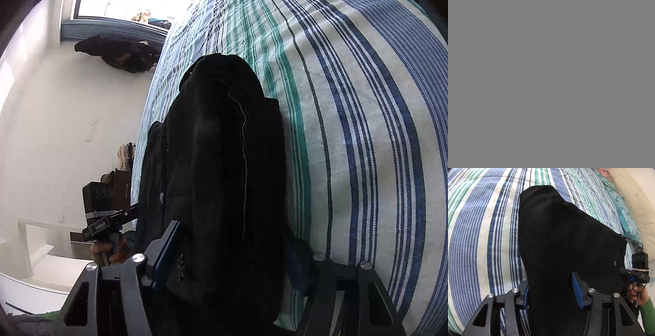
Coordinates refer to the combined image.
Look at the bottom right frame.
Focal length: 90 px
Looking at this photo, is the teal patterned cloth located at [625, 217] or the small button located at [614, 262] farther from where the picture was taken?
the teal patterned cloth
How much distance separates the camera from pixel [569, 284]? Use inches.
about 4.4 in
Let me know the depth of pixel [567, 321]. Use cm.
about 9.7 cm
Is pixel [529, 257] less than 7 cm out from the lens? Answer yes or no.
no
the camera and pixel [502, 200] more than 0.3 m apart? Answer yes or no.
no
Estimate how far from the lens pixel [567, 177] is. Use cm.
about 28.9 cm
